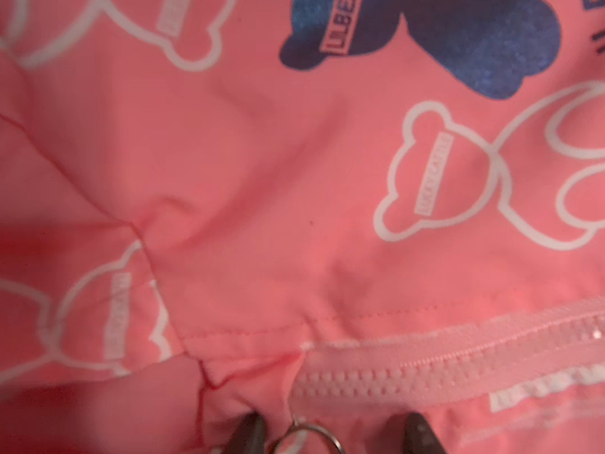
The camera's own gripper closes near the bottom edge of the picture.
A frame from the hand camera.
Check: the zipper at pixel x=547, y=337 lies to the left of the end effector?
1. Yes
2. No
2
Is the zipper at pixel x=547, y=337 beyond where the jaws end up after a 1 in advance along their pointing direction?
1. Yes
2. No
2
